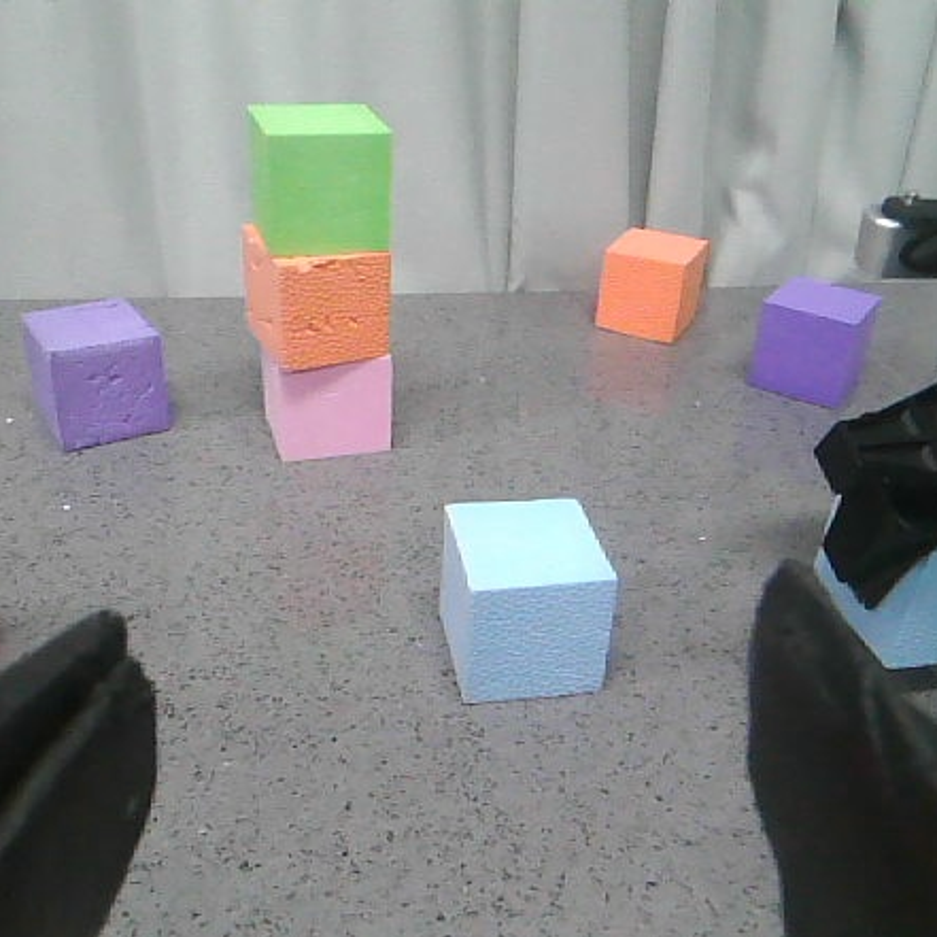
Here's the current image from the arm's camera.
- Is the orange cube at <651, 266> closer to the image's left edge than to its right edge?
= no
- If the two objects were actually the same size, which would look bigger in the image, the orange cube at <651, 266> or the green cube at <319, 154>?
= the green cube
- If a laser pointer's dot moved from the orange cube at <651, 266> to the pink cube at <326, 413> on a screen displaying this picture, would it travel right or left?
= left
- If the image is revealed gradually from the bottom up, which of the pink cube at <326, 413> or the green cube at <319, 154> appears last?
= the green cube
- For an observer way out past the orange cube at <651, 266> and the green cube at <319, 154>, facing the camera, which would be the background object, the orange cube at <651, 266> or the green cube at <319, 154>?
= the green cube
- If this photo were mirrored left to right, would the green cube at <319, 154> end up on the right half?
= yes
